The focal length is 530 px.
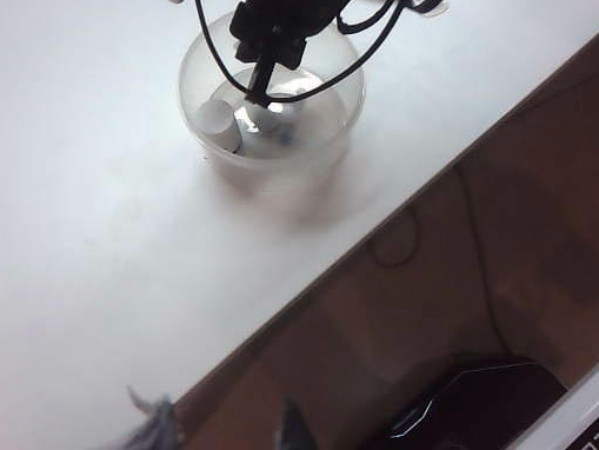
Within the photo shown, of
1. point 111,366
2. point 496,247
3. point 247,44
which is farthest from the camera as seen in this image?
point 496,247

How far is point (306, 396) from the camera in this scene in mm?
1115

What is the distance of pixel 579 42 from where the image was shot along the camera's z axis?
53.8 cm

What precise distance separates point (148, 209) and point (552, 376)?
0.85 m

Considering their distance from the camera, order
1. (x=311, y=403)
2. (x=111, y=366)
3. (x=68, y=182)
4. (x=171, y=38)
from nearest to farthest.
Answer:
(x=111, y=366)
(x=68, y=182)
(x=171, y=38)
(x=311, y=403)

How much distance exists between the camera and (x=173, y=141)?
492 millimetres

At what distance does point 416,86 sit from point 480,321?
787 millimetres

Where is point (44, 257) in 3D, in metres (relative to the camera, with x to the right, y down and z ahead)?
(-0.219, 0.028, 0.455)

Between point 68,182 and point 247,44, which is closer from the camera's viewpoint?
point 247,44

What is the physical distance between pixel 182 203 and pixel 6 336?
0.585ft

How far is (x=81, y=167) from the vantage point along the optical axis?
48.2 cm

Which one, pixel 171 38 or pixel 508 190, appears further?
pixel 508 190

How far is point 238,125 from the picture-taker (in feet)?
1.64

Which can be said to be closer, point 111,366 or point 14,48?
point 111,366

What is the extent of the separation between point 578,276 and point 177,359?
105.5 cm

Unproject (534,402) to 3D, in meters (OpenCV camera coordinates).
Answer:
(0.417, 0.314, 0.979)

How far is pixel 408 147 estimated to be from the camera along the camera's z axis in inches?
19.52

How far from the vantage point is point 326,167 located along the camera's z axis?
1.600ft

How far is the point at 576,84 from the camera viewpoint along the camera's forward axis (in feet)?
4.46

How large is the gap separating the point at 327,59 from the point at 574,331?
95.5cm

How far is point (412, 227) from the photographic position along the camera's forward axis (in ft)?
4.04

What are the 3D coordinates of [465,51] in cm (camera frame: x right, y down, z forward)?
(16.4, -17.2, 53.2)

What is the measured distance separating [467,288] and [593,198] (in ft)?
1.24
